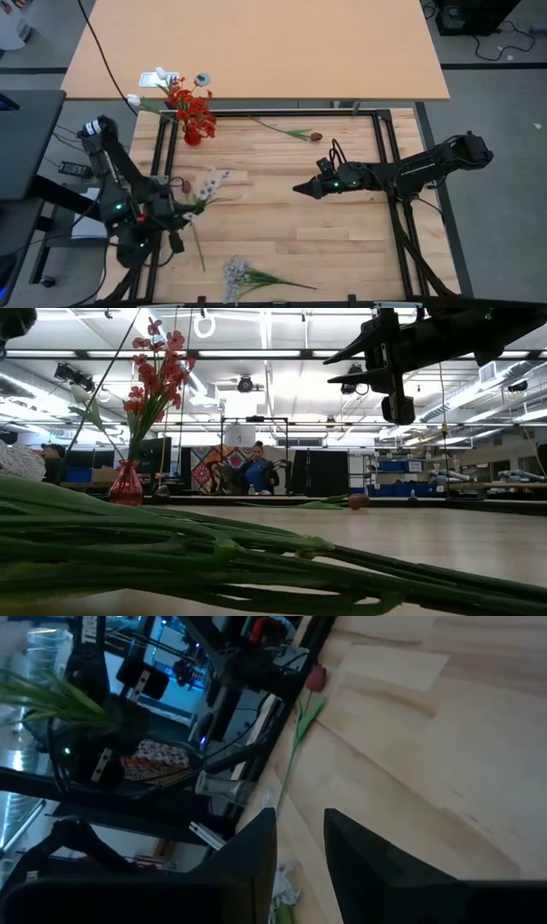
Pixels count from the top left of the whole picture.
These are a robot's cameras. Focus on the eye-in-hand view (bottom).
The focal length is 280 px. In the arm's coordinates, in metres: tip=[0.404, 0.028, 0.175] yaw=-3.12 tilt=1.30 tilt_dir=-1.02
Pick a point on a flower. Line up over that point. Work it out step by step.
Flower: pixel (317, 679)
Spot straight below the gripper: (541, 878)
Error right in the image ≈ -0.154 m
Error up in the image ≈ 0.376 m
Image right, in the arm's axes = (cos(yaw), sin(yaw)) = (cos(-3.12), sin(-3.12)) = (-1.000, -0.022)
Image up, in the arm's axes = (-sin(yaw), cos(yaw)) = (0.022, -1.000)
Move = error right × image right + error up × image up = -0.154 × (-1.000, -0.022) + 0.376 × (0.022, -1.000) = (0.162, -0.373) m
Goal = tip + move = (0.404, 0.028) + (0.162, -0.373) = (0.566, -0.345) m
Length of the move = √(0.162² + (-0.373)²) = 0.407 m
Lined up to begin with (within 0.02 m)? 0.407 ≥ 0.02, so no
